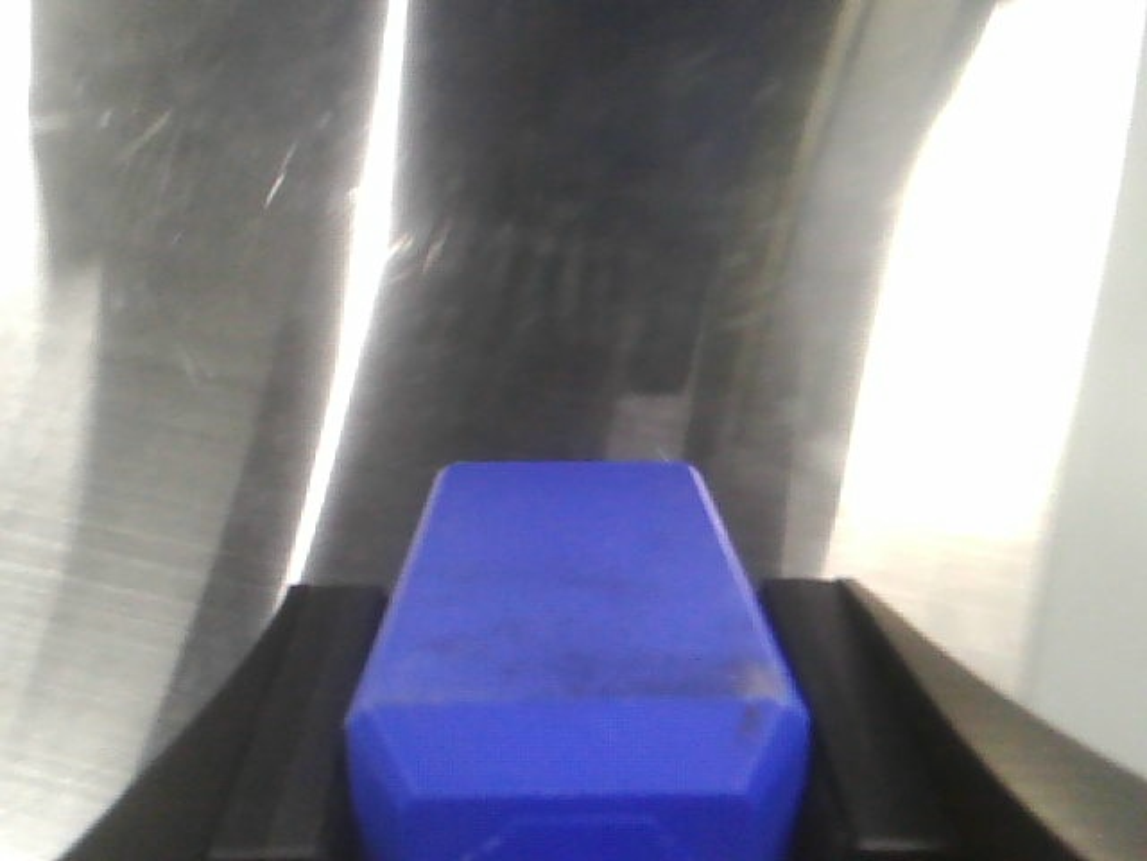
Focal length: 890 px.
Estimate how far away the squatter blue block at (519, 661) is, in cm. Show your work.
Real size ≈ 3.9 cm
Opposite edges: (370, 661), (782, 661)
Size in the image = 782 - 370 = 412 px
Distance = focal length × real size / size in the image = 890 × 3.9 / 412 = 8.4 cm
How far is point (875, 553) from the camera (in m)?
0.237
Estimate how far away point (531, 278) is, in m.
0.250
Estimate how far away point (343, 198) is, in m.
0.252
